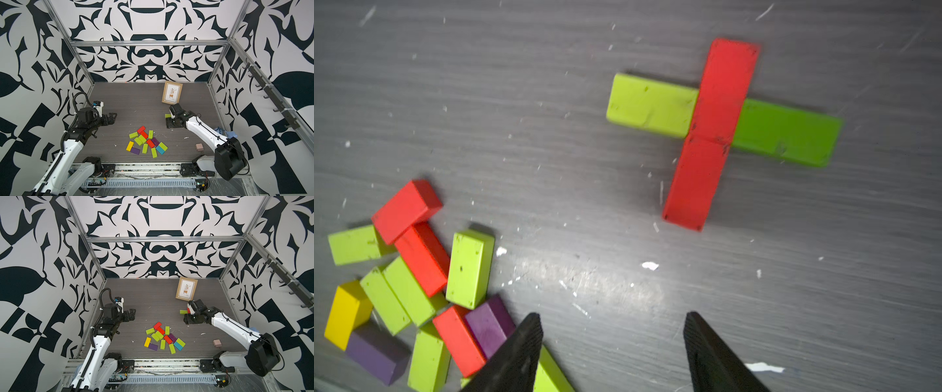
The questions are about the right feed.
left or right to line up w/ the cross at <721, 101>? Tell me briefly.
Relative to the end effector, the cross at <721, 101> falls on the right.
Suppose you drive the end effector forward by 20 cm. Would you still come up short of the cross at <721, 101>? True or false?
false
